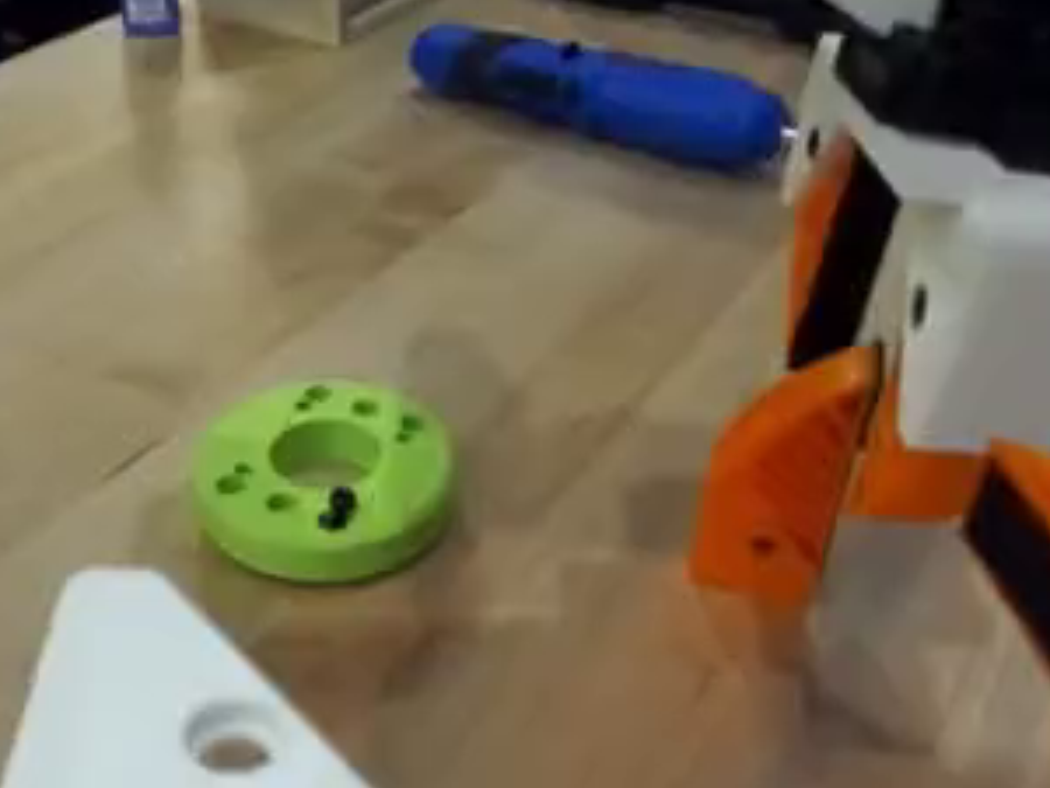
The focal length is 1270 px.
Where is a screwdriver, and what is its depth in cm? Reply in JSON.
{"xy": [610, 96], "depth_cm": 64.4}
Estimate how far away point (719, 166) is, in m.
0.636
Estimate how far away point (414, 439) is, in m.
0.436
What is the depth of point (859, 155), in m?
0.357
